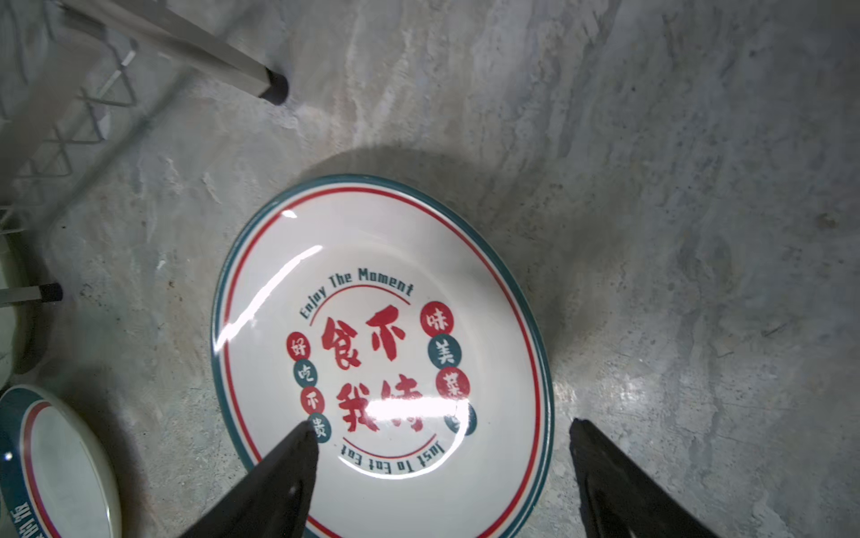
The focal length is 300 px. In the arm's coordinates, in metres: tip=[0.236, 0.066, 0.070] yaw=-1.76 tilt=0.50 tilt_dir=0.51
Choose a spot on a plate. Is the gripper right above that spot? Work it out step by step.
Plate: at (374, 329)
Where the gripper would land: (477, 363)
Error right in the image ≈ -0.058 m
Error up in the image ≈ 0.010 m
Image right, in the arm's axes = (cos(yaw), sin(yaw)) = (cos(-1.76), sin(-1.76)) = (-0.188, -0.982)
Image up, in the arm's axes = (-sin(yaw), cos(yaw)) = (0.982, -0.188)
Move = error right * image right + error up * image up = -0.058 * (-0.188, -0.982) + 0.010 * (0.982, -0.188) = (0.021, 0.055) m
Goal = tip + move = (0.236, 0.066) + (0.021, 0.055) = (0.257, 0.121) m
Length of the move = sqrt(0.021^2 + 0.055^2) = 0.059 m
Lined up (within 0.02 m)? 0.059 >= 0.02, so no
